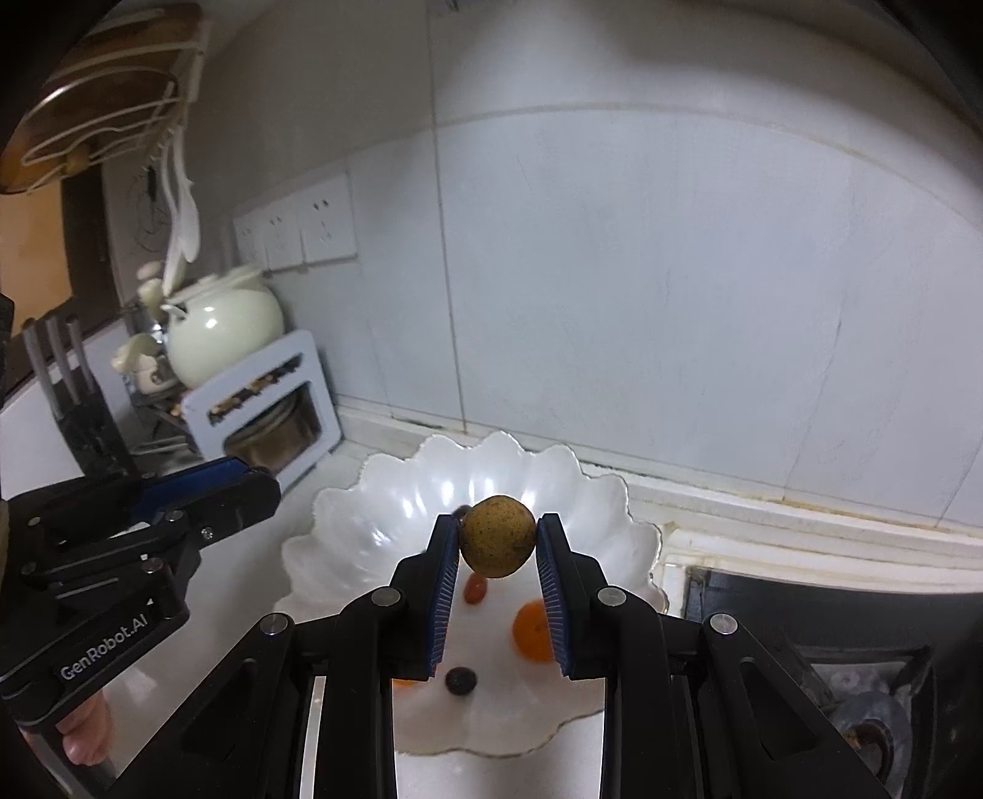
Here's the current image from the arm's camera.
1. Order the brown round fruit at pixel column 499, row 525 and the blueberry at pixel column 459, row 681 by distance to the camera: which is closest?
the brown round fruit
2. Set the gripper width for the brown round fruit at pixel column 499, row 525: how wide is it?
0.027 metres
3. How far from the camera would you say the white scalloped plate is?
0.326 metres
